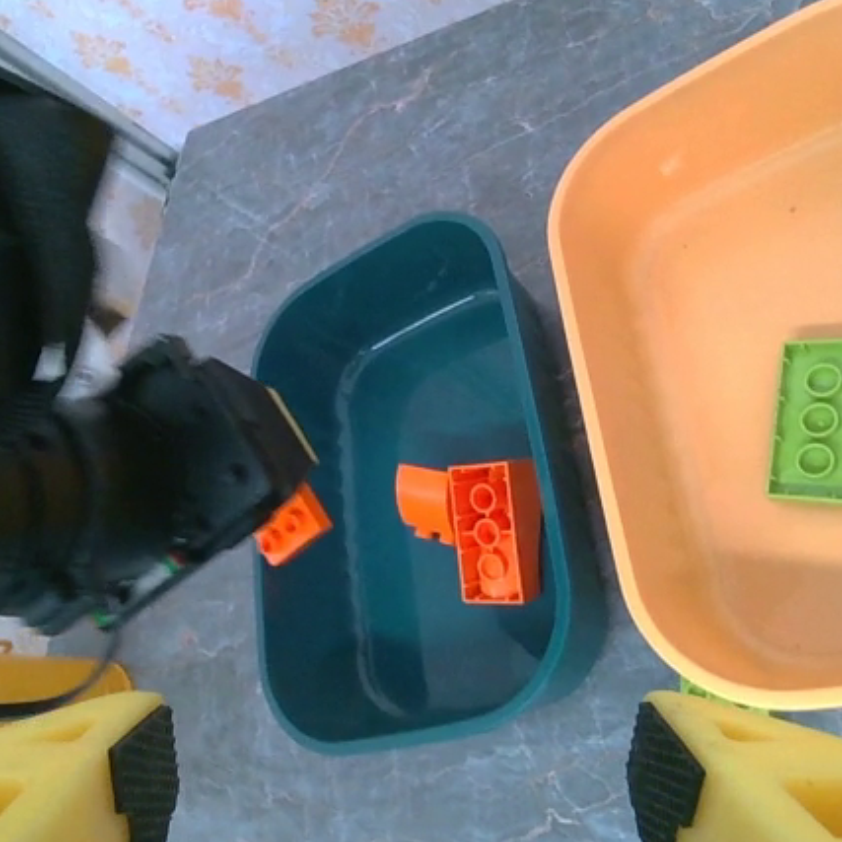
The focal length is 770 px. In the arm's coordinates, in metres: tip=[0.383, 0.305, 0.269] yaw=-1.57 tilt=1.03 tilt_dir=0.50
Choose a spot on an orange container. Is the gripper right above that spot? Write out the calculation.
Orange container: at (608, 363)
Where the gripper would land: (834, 748)
Offset right in the image ≈ -0.049 m
Offset up in the image ≈ 0.150 m
Image right, in the arm's axes = (cos(yaw), sin(yaw)) = (cos(-1.57), sin(-1.57)) = (0.001, -1.000)
Image up, in the arm's axes = (-sin(yaw), cos(yaw)) = (1.000, 0.001)
Move = offset right · image right + offset up · image up = -0.049 · (0.001, -1.000) + 0.150 · (1.000, 0.001) = (0.150, 0.049) m
New position = tip + move = (0.383, 0.305) + (0.150, 0.049) = (0.533, 0.354) m
Length of the move = √(0.150² + 0.049²) = 0.158 m
Lined up (within 0.02 m)? 0.158 ≥ 0.02, so no
